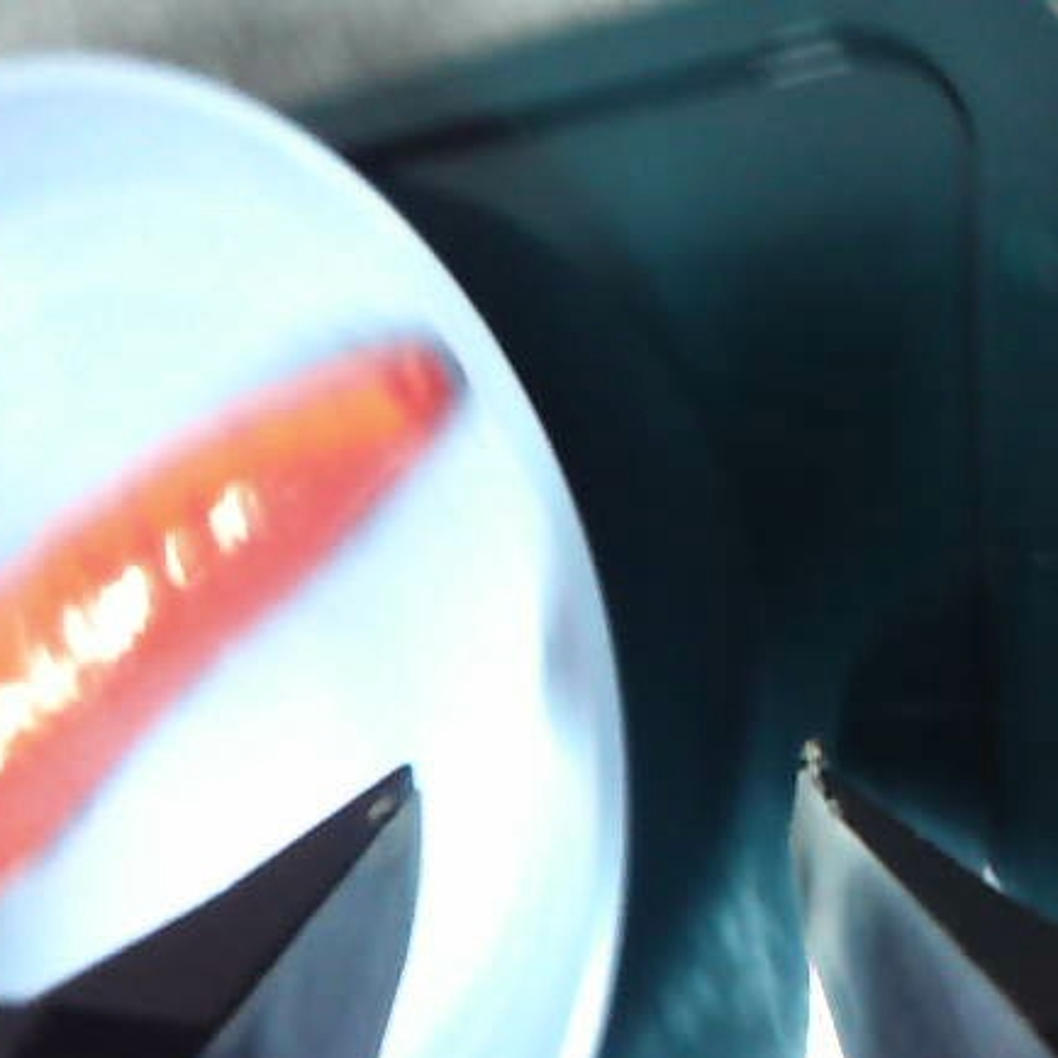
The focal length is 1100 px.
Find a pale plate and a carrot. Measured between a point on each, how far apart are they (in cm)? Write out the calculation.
Pale plate: pixel (466, 588), depth ≈ 15.8 cm
Carrot: pixel (103, 710), depth ≈ 16.4 cm
Offset across the image ≈ 5.8 cm
Depth offset = 16.4 - 15.8 = 0.6 cm
Total distance = sqrt(offset across the image^2 + depth offset^2) = sqrt(5.8^2 + 0.6^2) = 5.8 cm
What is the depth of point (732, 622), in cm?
15.0
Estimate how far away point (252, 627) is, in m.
0.178
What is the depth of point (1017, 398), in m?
0.130
